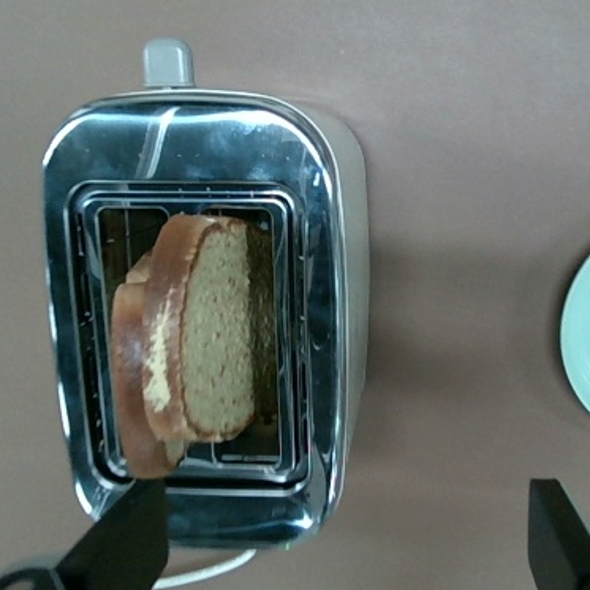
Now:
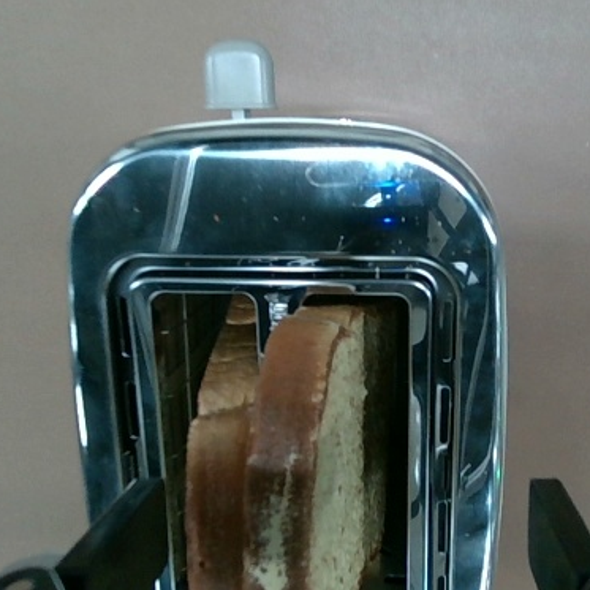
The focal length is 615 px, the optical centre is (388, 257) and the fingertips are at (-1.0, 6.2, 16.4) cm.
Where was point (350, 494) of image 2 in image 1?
[233, 348]
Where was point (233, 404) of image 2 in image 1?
[149, 279]
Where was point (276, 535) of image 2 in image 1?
[159, 338]
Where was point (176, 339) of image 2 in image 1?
[122, 249]
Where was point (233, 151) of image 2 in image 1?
[151, 110]
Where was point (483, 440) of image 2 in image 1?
[325, 312]
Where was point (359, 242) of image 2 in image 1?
[235, 172]
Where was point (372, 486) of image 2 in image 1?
[263, 361]
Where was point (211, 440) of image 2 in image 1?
[129, 295]
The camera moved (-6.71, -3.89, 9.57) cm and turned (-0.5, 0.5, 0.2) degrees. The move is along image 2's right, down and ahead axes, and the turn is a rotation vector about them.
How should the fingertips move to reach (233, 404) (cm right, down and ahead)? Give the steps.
In image 1: (149, 279)
Lens distortion: small
Without the rotation = (149, 279) rotated by (0.5, -0.5, -0.2) degrees = (143, 275)
Parallax in y = 275 - 404 = -129 px
Pixels from centre = 275 - 257 = 18 px
Depth = (focal length * move down - pixels from centre * move ahead) / parallax = (615 * (-3.89) - 18 * 9.57) / (-129) = (-2392.35 - 172.26) / (-129) = -2564.61 / (-129) = 19.9 cm
Right of the camera = (x - centre x) * depth / focal length = (233 - 388) * 19.9 / 615 = -5.0 cm
Down from the camera = (y - centre y) * depth / focal length = (404 - 257) * 19.9 / 615 = 4.8 cm
Offset = (right, down, depth) - fingertips = (-5.0, 4.8, 19.9) - (-1.0, 6.2, 16.4) = (-4.0, -1.4, 3.5) cm
Between the fingers? no
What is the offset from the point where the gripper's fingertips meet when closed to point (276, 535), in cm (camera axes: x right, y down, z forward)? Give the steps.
In image 1: (159, 338)
Lens distortion: small
Without the rotation = (159, 338) rotated by (0.5, -0.5, -0.2) degrees = (153, 334)
Parallax in y = 334 - 535 = -201 px
Pixels from centre = 334 - 257 = 77 px
Depth = (focal length * move down - pixels from centre * move ahead) / parallax = (615 * (-3.89) - 77 * 9.57) / (-201) = (-2392.35 - 736.89) / (-201) = -3129.24 / (-201) = 15.6 cm
Right of the camera = (x - centre x) * depth / focal length = (276 - 388) * 15.6 / 615 = -2.8 cm
Down from the camera = (y - centre y) * depth / focal length = (535 - 257) * 15.6 / 615 = 7.1 cm
Offset = (right, down, depth) - fingertips = (-2.8, 7.1, 15.6) - (-1.0, 6.2, 16.4) = (-1.8, 0.9, -0.8) cm
Between the fingers? yes
